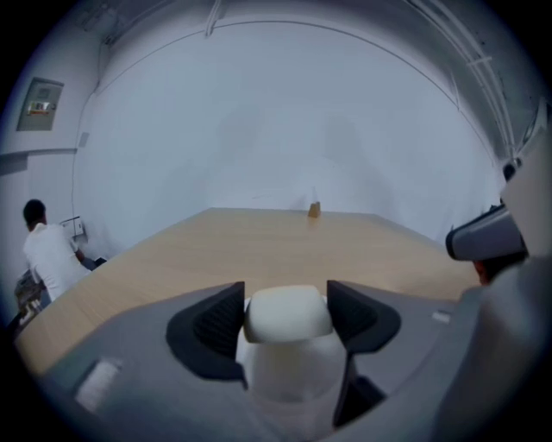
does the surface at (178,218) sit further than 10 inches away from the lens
yes
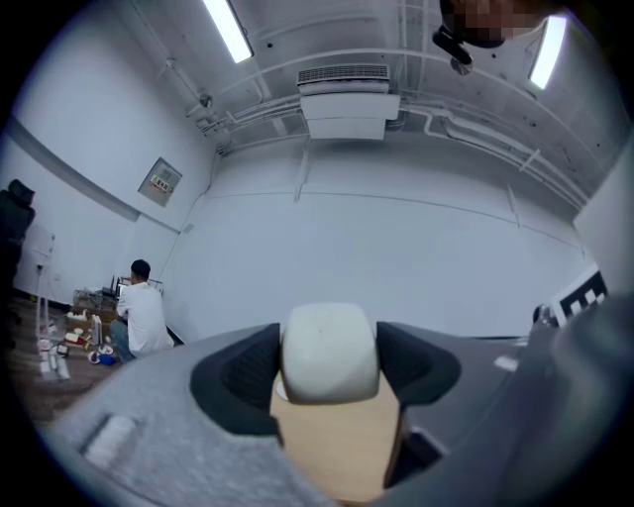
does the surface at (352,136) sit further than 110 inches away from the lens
no
